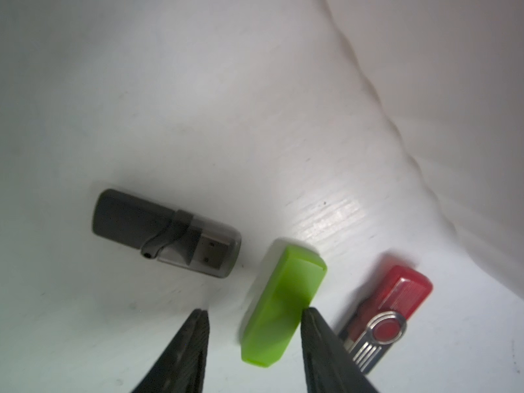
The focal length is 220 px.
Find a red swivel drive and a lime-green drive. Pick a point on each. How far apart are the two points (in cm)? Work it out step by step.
Red swivel drive: pixel (395, 298), depth ≈ 9.6 cm
Lime-green drive: pixel (282, 307), depth ≈ 9.5 cm
Difference across the image ≈ 4.9 cm
Depth difference = 9.6 - 9.5 = 0.1 cm
Total distance = √(difference across the image² + depth difference²) = √(4.9² + 0.1²) = 4.9 cm
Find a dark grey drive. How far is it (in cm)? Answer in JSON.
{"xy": [164, 233], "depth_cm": 8.2}
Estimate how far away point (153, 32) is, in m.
0.070
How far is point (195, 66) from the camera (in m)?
0.073
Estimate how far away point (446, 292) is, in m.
0.105
